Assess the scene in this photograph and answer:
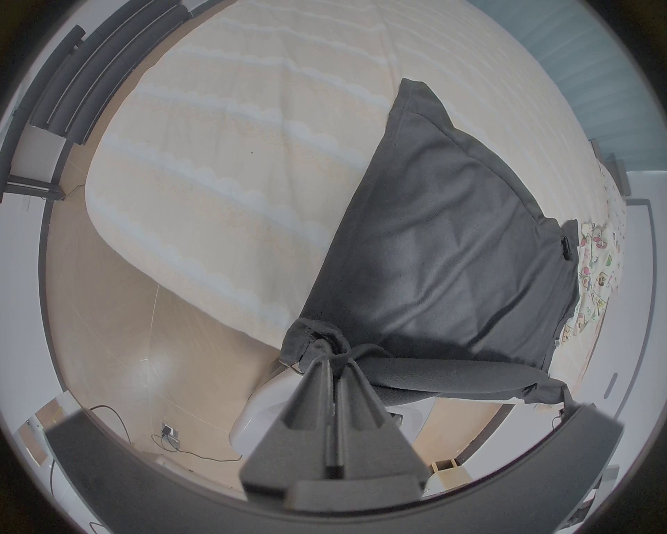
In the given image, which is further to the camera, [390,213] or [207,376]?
[207,376]

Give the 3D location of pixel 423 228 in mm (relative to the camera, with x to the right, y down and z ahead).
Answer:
(82, -35, 151)

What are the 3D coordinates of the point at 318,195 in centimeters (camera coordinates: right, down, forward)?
(-1.2, -6.0, 14.5)

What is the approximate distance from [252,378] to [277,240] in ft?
2.296

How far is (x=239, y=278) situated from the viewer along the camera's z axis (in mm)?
144

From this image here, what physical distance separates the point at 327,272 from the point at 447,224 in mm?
124

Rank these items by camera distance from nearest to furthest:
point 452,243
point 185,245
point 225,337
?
point 185,245
point 452,243
point 225,337

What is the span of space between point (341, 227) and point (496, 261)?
0.186 metres

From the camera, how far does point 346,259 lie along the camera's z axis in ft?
0.487

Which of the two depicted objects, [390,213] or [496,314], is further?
[496,314]

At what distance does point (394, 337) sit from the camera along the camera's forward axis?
15.9cm

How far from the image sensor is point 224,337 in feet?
1.883

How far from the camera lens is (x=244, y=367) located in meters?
0.592

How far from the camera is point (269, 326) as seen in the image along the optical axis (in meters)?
0.155

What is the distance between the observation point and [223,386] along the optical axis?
58.8 cm

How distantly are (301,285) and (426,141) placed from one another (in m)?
0.180

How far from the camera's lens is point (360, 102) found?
5.48 inches

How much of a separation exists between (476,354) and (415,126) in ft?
0.845

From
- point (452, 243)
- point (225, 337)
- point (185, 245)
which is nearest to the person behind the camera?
point (185, 245)

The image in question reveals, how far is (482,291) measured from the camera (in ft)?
0.544

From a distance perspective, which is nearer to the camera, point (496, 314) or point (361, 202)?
point (361, 202)

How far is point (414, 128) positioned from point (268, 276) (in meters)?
0.192

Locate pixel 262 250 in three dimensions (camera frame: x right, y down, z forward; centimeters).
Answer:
(-5.8, -1.4, 14.4)
